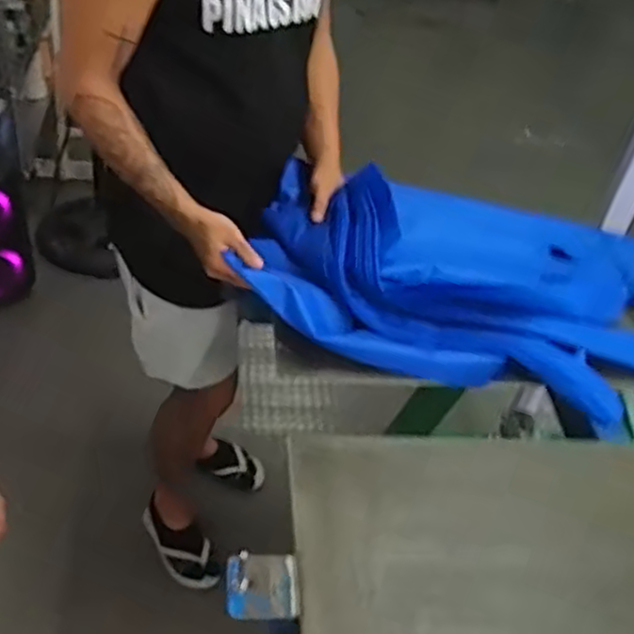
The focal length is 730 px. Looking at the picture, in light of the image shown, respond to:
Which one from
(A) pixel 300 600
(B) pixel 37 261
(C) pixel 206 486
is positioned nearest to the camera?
(A) pixel 300 600

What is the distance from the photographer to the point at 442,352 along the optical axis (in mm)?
1000

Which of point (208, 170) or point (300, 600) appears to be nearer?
point (300, 600)

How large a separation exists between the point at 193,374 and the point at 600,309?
2.194 ft

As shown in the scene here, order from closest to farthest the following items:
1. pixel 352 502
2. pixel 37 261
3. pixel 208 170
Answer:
pixel 352 502
pixel 208 170
pixel 37 261

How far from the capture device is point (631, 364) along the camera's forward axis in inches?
41.83

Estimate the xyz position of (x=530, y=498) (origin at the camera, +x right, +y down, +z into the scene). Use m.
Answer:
(0.256, 0.219, 0.886)

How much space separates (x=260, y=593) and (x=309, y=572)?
0.059 m

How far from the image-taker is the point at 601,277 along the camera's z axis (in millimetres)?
1178

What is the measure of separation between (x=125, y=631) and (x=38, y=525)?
36.0cm

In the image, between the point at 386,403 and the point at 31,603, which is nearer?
the point at 31,603

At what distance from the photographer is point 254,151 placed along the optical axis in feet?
3.595

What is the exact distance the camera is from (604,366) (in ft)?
3.614

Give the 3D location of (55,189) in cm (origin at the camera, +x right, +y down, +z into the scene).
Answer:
(-86.7, -42.0, 238.4)

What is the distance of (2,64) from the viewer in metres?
2.101

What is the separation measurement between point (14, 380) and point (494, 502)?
67.53 inches

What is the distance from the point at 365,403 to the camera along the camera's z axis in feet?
6.939

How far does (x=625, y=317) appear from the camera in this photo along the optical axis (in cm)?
121.2

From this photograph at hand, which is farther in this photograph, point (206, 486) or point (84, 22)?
point (206, 486)

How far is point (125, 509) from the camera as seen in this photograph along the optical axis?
164.4 centimetres

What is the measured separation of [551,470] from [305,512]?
0.308m

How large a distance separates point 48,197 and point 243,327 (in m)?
0.826

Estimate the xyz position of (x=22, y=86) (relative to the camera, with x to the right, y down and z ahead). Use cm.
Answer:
(-93.5, -73.0, 229.8)
